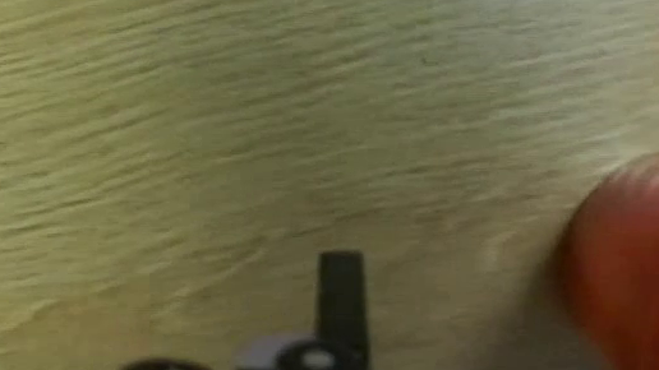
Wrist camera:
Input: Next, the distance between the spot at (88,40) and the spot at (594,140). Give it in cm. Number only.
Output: 12.6
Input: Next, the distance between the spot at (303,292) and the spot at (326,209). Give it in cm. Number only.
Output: 2.2
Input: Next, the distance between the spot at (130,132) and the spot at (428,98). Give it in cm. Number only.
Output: 7.3
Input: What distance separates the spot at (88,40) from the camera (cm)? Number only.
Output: 22.7
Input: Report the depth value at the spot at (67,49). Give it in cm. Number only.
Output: 22.7
